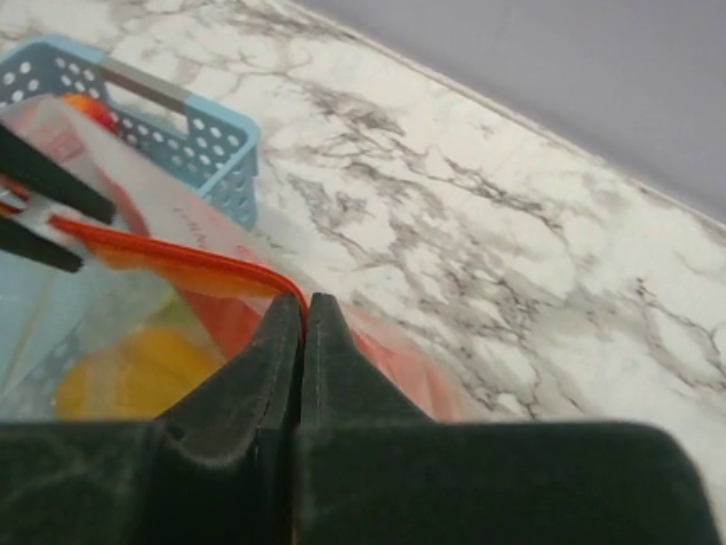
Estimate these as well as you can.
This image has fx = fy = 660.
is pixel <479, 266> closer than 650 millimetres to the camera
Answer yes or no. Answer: yes
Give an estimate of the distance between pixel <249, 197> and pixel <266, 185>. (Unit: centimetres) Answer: approx 5.5 centimetres
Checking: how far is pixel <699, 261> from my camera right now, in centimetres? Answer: Close to 46.0 centimetres.
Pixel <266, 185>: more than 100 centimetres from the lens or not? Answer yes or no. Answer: no
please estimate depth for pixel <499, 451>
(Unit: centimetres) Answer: Its depth is about 3.4 centimetres.
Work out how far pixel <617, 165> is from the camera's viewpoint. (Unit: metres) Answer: I'd estimate 0.512 metres.
